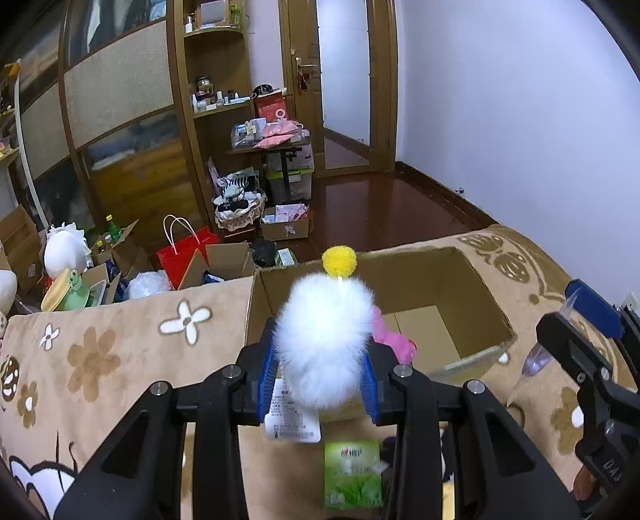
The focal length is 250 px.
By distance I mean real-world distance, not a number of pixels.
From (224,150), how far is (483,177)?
1527 millimetres

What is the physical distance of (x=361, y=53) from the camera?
1352 mm

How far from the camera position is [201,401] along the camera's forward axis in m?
0.061

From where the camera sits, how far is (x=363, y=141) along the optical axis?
1.850 meters

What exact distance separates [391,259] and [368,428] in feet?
0.622

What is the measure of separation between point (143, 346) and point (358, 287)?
0.372 metres

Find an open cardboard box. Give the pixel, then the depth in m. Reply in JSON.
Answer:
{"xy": [472, 280], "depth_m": 0.239}

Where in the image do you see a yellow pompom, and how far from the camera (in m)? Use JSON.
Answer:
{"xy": [339, 261], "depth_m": 0.110}

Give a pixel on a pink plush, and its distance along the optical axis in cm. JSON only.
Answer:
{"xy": [392, 336], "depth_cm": 24.9}

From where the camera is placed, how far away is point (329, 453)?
18.0cm

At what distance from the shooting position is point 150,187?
106.6 centimetres

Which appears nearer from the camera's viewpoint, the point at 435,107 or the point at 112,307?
the point at 112,307

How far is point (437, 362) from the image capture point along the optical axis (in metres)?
0.265

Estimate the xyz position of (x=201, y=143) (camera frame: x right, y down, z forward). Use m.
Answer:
(-0.566, -0.584, 1.021)

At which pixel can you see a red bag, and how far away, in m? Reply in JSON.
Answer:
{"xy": [186, 256], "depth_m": 0.752}

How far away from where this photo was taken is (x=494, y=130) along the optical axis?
96.0 cm

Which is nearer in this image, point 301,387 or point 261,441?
point 301,387

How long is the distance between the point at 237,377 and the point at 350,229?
133.3cm

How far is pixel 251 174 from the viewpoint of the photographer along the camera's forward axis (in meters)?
1.319

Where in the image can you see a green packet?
(352, 474)

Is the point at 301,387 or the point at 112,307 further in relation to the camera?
the point at 112,307

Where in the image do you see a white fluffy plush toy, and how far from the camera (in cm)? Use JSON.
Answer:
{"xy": [326, 332], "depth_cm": 8.5}

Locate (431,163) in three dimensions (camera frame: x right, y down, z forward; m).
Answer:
(0.862, -0.740, 1.616)
